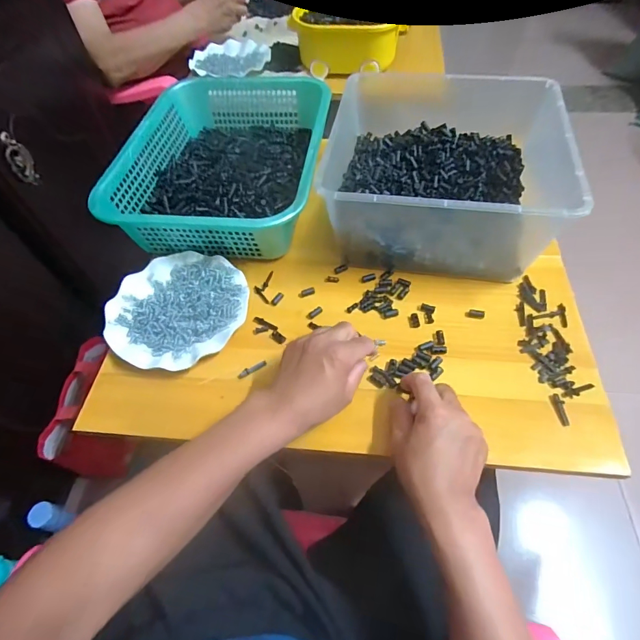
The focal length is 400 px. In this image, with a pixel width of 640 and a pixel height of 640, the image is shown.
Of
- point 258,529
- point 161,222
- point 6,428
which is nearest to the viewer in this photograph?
point 258,529

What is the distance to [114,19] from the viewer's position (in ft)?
3.001

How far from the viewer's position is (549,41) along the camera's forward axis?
6.447 ft

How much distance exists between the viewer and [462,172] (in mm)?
608

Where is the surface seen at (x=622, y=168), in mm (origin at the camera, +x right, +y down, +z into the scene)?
(1097, -548, 1452)

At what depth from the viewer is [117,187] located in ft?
1.906

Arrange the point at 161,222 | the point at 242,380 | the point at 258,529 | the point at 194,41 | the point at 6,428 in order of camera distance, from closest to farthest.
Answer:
1. the point at 258,529
2. the point at 242,380
3. the point at 161,222
4. the point at 6,428
5. the point at 194,41

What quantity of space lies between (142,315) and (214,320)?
0.097 m

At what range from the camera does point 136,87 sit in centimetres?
93.2

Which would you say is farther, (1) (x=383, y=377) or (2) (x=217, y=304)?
(2) (x=217, y=304)

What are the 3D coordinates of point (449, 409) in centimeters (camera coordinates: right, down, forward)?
(12.3, 8.5, 38.0)

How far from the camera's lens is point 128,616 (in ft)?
1.293

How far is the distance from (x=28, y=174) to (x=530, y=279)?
0.816 m

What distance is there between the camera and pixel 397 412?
0.427 m

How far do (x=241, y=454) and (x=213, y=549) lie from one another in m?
0.143

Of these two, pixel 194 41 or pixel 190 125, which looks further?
pixel 194 41

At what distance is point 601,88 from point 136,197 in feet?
6.495

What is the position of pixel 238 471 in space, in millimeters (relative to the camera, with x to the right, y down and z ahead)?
(-71, 131, 348)

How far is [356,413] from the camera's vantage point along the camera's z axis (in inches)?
17.61

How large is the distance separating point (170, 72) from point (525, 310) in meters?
0.978

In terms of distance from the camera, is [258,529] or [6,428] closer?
[258,529]

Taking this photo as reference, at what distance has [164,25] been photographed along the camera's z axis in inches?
36.17

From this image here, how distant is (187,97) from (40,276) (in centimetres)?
43.1
